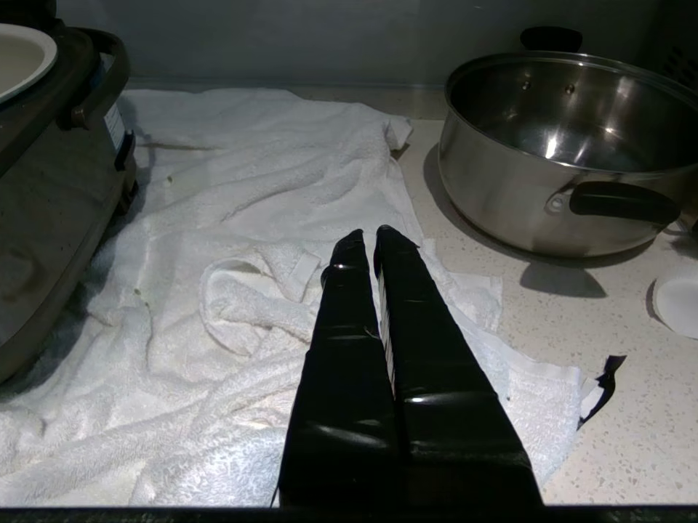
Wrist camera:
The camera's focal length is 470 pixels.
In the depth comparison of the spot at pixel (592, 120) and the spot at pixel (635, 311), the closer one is the spot at pixel (635, 311).
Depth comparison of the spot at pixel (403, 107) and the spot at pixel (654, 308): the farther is the spot at pixel (403, 107).
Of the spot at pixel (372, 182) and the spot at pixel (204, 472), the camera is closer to the spot at pixel (204, 472).
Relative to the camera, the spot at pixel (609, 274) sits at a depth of 442 mm.
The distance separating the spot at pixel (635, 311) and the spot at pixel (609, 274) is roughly 45 mm.
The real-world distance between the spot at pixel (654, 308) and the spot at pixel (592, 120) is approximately 233 mm.
